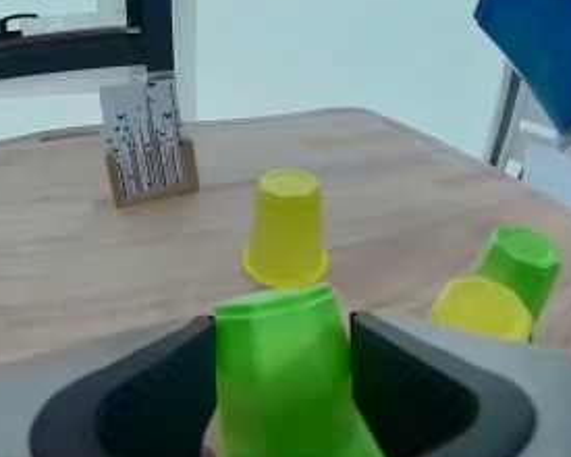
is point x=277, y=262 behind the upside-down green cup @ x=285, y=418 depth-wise Yes
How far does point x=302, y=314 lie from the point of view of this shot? Around 10.5 centimetres
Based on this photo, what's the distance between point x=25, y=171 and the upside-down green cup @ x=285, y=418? Around 50.8 centimetres
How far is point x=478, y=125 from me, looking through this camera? Around 143.5 centimetres
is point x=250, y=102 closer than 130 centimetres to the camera Yes
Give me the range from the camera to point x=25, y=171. Around 39.0 centimetres
